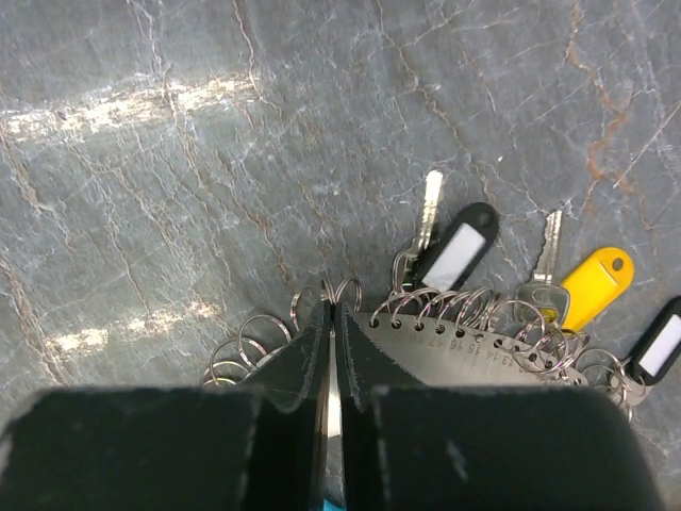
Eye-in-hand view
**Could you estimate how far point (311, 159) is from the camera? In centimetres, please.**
15.9

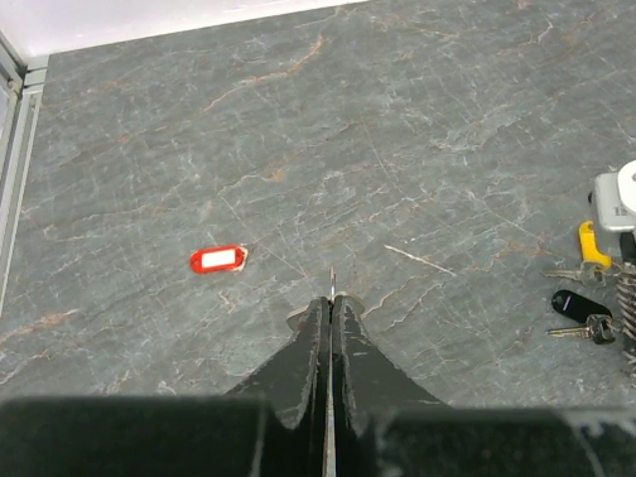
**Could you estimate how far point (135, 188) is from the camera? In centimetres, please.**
50.7

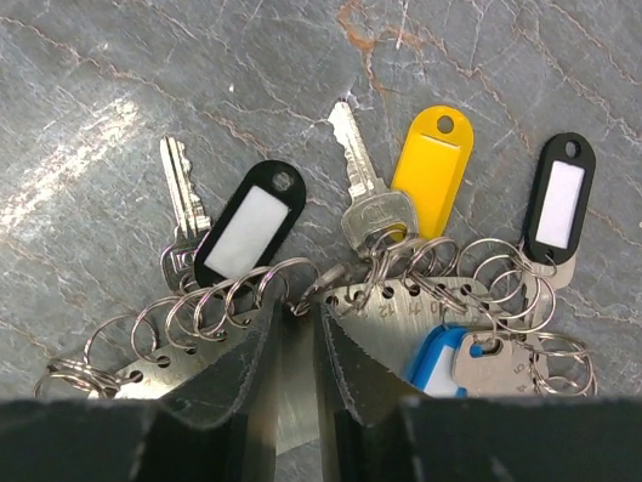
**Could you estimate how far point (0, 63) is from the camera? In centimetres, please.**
13.5

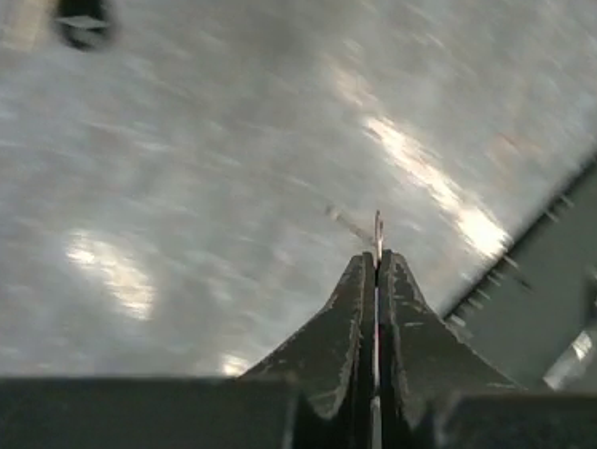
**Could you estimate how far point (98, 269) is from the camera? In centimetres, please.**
28.1

